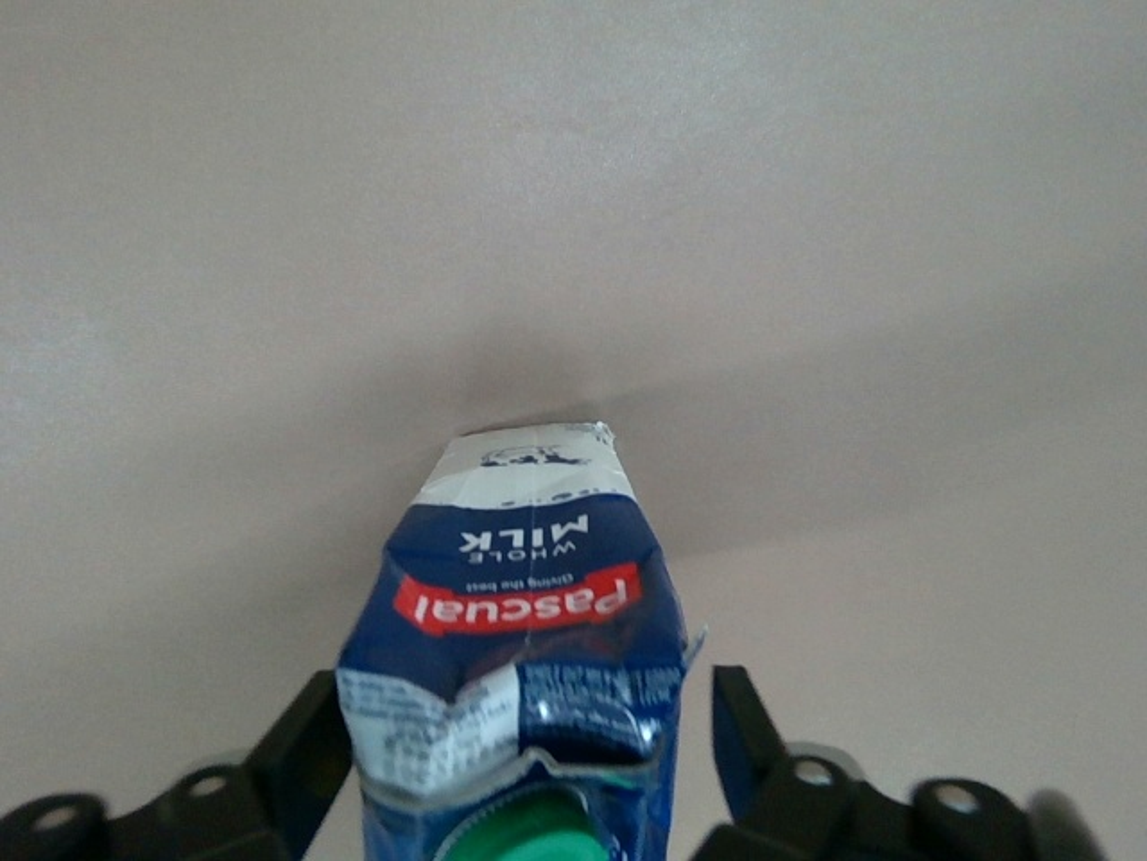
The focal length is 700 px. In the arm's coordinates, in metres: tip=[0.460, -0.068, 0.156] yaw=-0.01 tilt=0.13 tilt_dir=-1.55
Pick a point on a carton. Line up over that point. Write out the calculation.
Carton: at (518, 646)
Where the gripper would land: (532, 686)
Offset right in the image ≈ 0.000 m
Offset up in the image ≈ 0.025 m
Image right, in the arm's axes = (cos(yaw), sin(yaw)) = (cos(-0.01), sin(-0.01)) = (1.000, -0.010)
Image up, in the arm's axes = (-sin(yaw), cos(yaw)) = (0.010, 1.000)
Move = offset right × image right + offset up × image up = 0.000 × (1.000, -0.010) + 0.025 × (0.010, 1.000) = (0.000, 0.025) m
Goal = tip + move = (0.460, -0.068) + (0.000, 0.025) = (0.460, -0.043) m
Length of the move = √(0.000² + 0.025²) = 0.025 m
Lined up to begin with (within 0.02 m)? 0.025 ≥ 0.02, so no
